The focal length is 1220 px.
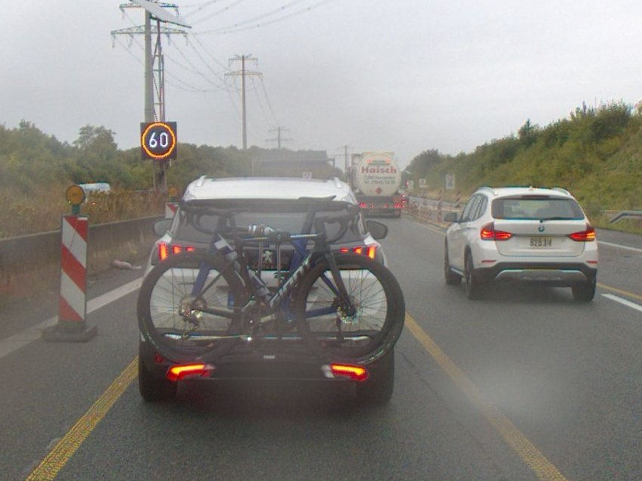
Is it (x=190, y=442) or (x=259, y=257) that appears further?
(x=259, y=257)

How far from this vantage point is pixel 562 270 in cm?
1602

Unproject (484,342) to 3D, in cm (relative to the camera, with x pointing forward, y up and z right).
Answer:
(1229, -97, 163)

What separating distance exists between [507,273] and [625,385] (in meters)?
6.40

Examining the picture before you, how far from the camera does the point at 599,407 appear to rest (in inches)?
344

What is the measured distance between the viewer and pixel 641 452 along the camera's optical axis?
7159mm

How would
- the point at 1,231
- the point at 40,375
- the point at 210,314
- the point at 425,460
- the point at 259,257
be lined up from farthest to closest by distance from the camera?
1. the point at 1,231
2. the point at 40,375
3. the point at 259,257
4. the point at 210,314
5. the point at 425,460

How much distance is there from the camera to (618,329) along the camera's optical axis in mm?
13637

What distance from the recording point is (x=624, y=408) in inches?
344

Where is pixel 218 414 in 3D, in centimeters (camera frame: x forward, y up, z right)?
(774, -104, -65)

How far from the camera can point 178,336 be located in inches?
318

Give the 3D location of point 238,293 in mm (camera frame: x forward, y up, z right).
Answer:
(8010, -326, -536)

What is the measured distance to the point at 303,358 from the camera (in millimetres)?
7389

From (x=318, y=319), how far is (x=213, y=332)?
71cm

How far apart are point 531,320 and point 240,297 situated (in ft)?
23.4

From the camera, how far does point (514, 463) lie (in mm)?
6778

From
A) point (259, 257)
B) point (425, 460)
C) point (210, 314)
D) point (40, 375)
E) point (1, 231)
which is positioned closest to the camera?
point (425, 460)

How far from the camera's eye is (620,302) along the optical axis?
16.9m

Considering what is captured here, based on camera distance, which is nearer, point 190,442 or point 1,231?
point 190,442

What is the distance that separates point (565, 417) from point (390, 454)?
1609 mm

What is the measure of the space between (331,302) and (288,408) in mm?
750

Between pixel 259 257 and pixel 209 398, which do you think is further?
pixel 259 257

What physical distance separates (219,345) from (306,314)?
566 millimetres
